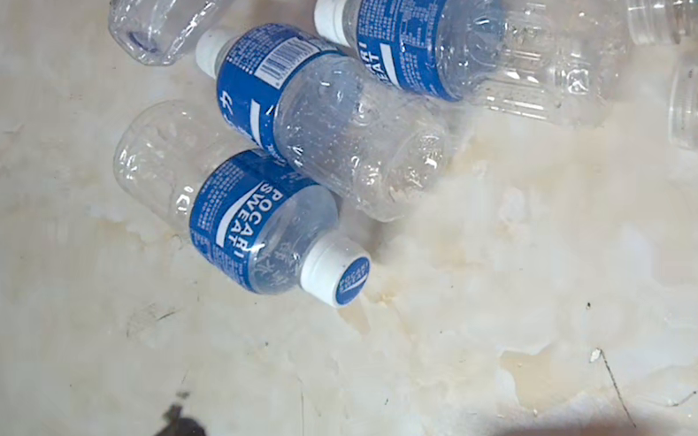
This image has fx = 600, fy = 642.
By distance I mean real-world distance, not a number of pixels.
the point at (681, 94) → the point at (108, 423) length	42.3 cm
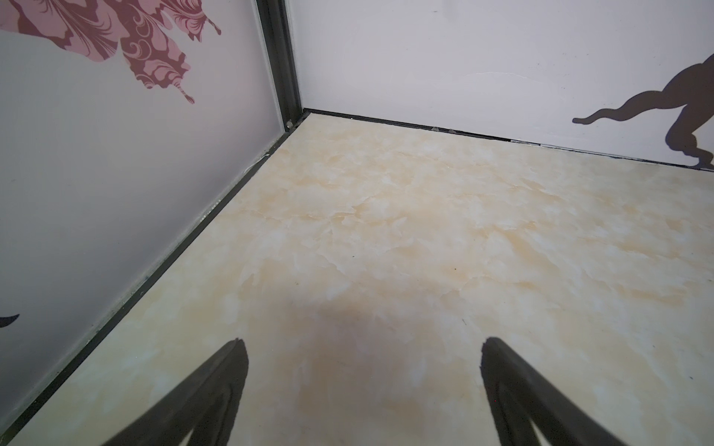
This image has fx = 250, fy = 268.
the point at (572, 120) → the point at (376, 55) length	30.9 cm
